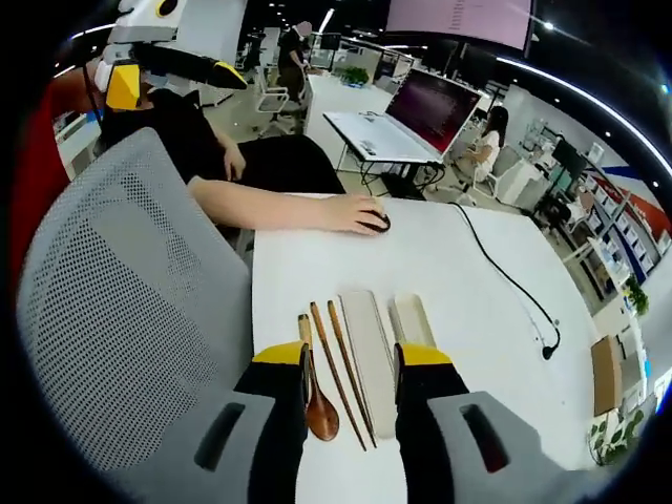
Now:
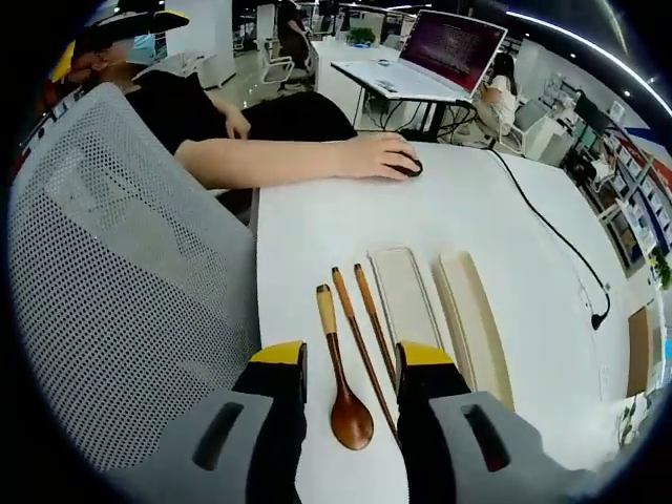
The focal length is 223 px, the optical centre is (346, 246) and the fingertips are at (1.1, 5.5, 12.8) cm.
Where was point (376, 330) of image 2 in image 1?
[342, 352]
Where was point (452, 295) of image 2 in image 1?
[402, 331]
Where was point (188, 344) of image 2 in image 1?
[183, 361]
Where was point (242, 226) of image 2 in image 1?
[241, 263]
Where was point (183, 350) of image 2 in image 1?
[178, 365]
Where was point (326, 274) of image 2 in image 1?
[305, 306]
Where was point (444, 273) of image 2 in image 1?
[397, 313]
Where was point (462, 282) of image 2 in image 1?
[412, 321]
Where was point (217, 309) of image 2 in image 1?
[210, 332]
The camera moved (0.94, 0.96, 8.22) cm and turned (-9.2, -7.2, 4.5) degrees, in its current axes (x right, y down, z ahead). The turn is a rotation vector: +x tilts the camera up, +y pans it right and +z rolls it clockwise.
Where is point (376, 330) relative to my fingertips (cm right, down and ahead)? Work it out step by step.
Same point in image 1: (342, 352)
Lens distortion: too large to triangulate
Estimated depth ≈ 22.1 cm
Right of the camera ≈ 3.1 cm
Down from the camera ≈ 8.9 cm
From the fingertips = (right, down, depth) − fingertips = (3.1, 8.9, 22.1) − (1.1, 5.5, 12.8) = (2.0, 3.4, 9.3) cm
If I closed now, would that point be between the fingertips? no
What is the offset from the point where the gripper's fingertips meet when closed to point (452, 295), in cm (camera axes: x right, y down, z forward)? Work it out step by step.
Same point in image 1: (402, 331)
Lens distortion: too large to triangulate
Estimated depth ≈ 24.0 cm
Right of the camera ≈ 12.5 cm
Down from the camera ≈ 5.9 cm
From the fingertips = (right, down, depth) − fingertips = (12.5, 5.9, 24.0) − (1.1, 5.5, 12.8) = (11.4, 0.4, 11.2) cm
If I closed now, would that point be between the fingertips? no
